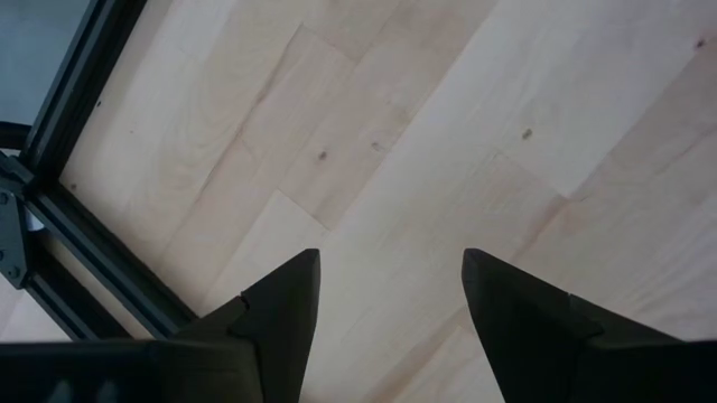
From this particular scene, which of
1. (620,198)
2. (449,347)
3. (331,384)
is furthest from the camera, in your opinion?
(331,384)

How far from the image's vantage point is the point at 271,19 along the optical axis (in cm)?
23.2

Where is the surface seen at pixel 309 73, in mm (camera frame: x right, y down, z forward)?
(-32, -83, 226)

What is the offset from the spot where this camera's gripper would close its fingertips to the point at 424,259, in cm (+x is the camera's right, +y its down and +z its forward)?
(2.7, 1.3, 10.4)

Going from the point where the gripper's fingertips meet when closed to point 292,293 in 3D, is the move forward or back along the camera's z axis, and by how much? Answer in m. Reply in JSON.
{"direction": "back", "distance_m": 0.034}

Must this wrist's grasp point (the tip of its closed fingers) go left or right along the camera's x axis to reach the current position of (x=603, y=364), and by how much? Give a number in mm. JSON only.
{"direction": "right", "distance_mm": 27}

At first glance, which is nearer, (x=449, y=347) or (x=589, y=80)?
(x=589, y=80)

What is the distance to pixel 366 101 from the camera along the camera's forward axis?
0.22m

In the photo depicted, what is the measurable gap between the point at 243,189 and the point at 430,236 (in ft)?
0.42

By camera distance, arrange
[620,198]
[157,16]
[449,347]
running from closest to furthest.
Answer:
[620,198], [449,347], [157,16]

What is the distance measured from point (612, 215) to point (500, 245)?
0.188 ft

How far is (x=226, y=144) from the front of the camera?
246 mm

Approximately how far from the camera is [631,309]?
0.607 feet

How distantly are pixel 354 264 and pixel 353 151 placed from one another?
0.07 metres

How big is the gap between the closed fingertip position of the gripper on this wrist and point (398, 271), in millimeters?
111

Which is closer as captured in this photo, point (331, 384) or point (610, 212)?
point (610, 212)

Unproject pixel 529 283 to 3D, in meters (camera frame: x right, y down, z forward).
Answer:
(0.037, 0.018, 0.080)

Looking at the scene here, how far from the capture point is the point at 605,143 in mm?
184

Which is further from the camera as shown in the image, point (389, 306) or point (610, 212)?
point (389, 306)

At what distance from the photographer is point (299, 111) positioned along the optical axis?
0.23m

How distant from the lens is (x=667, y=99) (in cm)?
17.6

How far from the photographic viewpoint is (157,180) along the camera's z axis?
263 millimetres

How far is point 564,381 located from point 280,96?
0.22 m

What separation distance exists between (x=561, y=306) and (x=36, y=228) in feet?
1.17

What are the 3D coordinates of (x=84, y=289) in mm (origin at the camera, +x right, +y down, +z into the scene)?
(-219, 67, 284)

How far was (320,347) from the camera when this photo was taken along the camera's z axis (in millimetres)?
235
